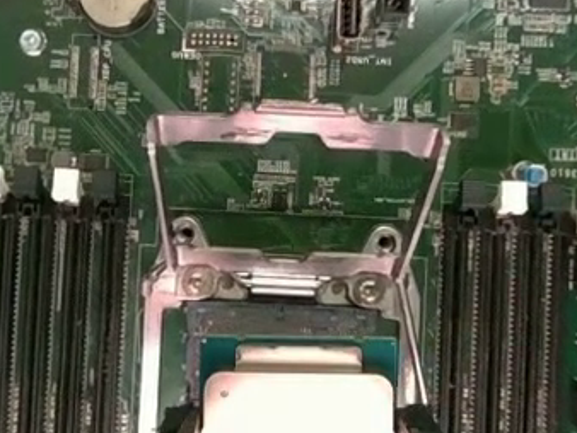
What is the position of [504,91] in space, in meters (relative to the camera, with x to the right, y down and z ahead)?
(0.061, -0.035, 0.191)

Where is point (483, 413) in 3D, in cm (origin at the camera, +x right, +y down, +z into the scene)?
(5.3, 5.3, 19.2)

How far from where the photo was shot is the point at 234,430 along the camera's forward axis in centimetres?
15.2

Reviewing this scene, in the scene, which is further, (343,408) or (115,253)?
(115,253)

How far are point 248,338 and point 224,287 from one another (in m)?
0.03

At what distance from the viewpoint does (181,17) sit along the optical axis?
18.7 cm

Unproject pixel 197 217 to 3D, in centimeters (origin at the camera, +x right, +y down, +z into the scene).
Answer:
(-2.6, 0.0, 19.0)

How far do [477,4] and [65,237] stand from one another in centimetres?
13.2

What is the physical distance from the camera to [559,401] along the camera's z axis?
0.19 m

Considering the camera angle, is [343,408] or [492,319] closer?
[343,408]

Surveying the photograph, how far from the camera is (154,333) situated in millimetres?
188

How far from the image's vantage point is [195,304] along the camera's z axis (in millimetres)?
161

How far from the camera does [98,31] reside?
0.609ft

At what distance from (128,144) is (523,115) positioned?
111 millimetres

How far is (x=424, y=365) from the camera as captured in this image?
0.630 ft

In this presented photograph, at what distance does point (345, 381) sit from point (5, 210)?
3.90 inches

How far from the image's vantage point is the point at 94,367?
18.9 centimetres

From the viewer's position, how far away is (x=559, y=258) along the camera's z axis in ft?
0.62

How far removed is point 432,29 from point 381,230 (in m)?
0.06

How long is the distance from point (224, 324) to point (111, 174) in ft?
0.16
